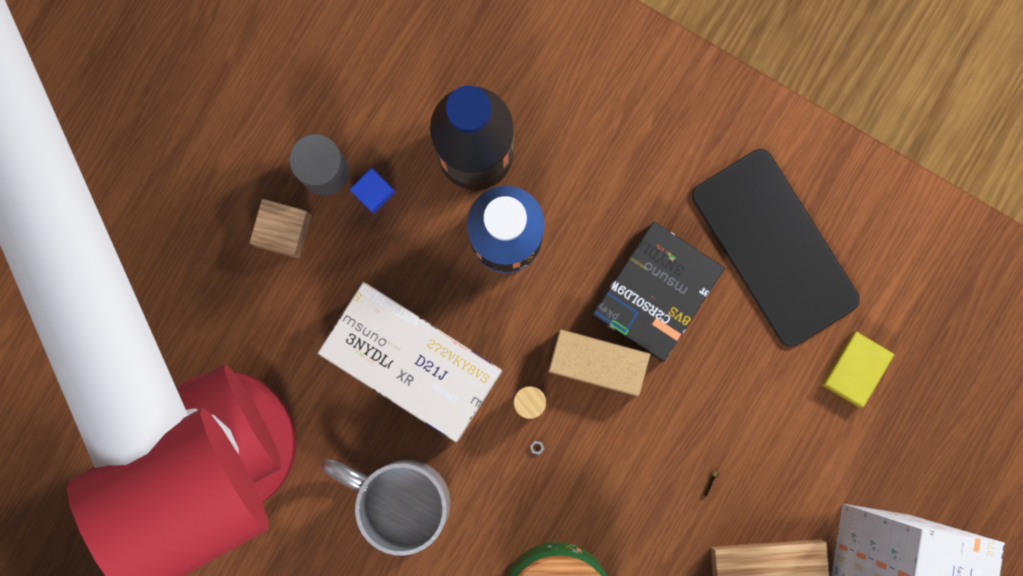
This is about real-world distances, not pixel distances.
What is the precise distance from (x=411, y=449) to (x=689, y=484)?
0.220 metres

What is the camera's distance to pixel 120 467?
1.111 metres

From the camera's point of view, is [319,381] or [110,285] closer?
[110,285]

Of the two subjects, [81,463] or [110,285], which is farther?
[81,463]

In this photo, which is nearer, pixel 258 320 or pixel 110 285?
pixel 110 285

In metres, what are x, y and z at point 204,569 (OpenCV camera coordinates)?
(-0.240, 0.220, 1.466)

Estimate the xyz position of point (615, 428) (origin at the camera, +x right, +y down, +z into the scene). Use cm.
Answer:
(8.2, 11.1, 147.2)

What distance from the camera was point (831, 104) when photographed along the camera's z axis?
2.324 metres

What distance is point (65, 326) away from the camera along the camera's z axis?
1.134 metres

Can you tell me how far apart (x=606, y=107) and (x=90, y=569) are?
0.544 meters

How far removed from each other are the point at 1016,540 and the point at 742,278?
0.296 metres

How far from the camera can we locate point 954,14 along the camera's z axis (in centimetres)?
233.0

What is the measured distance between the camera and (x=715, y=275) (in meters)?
1.452

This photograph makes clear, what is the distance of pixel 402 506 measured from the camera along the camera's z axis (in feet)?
4.806

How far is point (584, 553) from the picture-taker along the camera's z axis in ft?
4.630

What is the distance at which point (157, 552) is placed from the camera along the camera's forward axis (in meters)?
1.098

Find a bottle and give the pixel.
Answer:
(506,229)

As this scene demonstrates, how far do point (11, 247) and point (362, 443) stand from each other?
39.7cm
